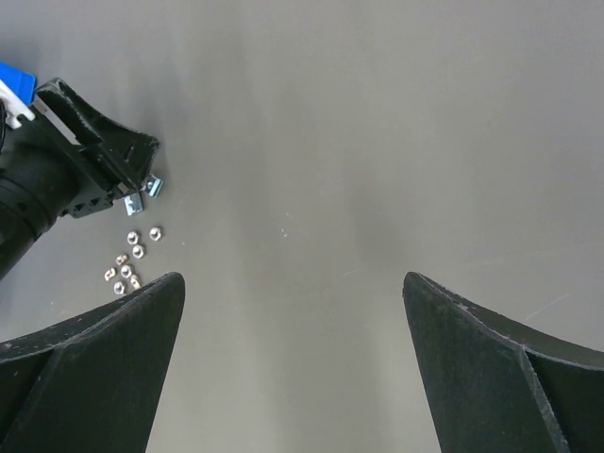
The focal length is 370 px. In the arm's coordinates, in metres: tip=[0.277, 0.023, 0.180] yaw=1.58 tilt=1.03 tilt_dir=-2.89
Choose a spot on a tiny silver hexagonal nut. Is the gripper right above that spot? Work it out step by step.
Tiny silver hexagonal nut: at (139, 250)
Where the gripper would land: (369, 275)
Gap right in the picture: about -0.242 m
Gap up in the picture: about 0.023 m
Picture right, in the arm's axes = (cos(yaw), sin(yaw)) = (cos(1.58), sin(1.58)) = (-0.009, 1.000)
Picture up, in the arm's axes = (-sin(yaw), cos(yaw)) = (-1.000, -0.009)
Move = gap right * picture right + gap up * picture up = -0.242 * (-0.009, 1.000) + 0.023 * (-1.000, -0.009) = (-0.021, -0.242) m
Target = tip + move = (0.277, 0.023) + (-0.021, -0.242) = (0.256, -0.219) m
Distance to move = sqrt((-0.021)^2 + (-0.242)^2) = 0.243 m
Lined up (within 0.02 m)? 0.243 >= 0.02, so no
